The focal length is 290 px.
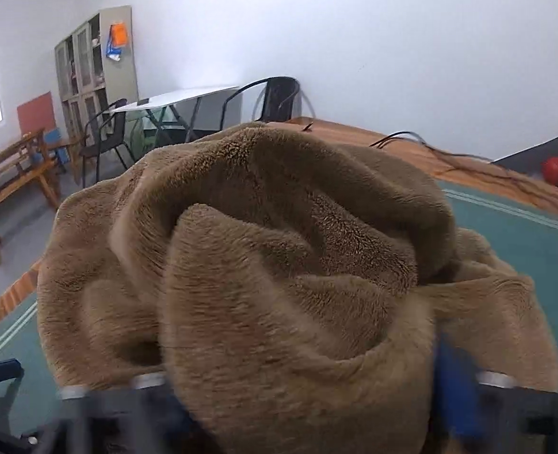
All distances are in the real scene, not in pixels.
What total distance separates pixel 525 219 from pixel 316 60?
5.867 ft

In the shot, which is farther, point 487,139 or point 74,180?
point 74,180

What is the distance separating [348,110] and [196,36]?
57.23 inches

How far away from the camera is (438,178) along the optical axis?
1.472 ft

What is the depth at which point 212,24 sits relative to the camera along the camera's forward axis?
190.2 centimetres

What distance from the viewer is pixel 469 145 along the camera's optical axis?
1.512m

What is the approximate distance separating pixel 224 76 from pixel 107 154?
1525mm

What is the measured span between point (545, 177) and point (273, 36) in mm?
2031

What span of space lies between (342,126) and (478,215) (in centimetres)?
161.7

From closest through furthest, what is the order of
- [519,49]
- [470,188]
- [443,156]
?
[470,188] < [443,156] < [519,49]

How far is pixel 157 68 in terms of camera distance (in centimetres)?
239.1

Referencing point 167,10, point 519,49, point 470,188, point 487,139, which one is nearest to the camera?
point 470,188

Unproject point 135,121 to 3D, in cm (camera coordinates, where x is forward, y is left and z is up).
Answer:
(243.8, 140.6, 100.6)

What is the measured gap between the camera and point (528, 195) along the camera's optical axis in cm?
39.1

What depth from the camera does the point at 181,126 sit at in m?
2.230

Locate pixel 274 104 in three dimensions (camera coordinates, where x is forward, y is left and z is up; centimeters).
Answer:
(194.6, 5.1, 86.2)

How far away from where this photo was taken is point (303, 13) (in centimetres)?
157.5

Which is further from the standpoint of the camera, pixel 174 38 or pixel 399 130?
pixel 174 38

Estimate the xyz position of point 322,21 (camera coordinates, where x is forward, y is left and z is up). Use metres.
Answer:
(1.553, -0.225, 1.343)

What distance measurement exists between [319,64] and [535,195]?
170.5 centimetres

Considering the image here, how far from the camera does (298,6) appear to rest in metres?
1.561

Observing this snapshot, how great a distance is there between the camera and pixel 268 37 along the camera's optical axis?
5.866ft

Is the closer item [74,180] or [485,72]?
[485,72]
